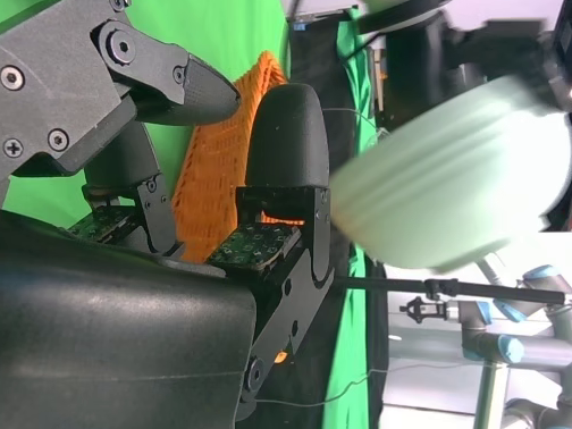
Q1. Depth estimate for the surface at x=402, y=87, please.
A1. around 35.0 cm

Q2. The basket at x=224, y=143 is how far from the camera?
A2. around 41.3 cm

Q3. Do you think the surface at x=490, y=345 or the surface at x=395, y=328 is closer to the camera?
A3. the surface at x=490, y=345

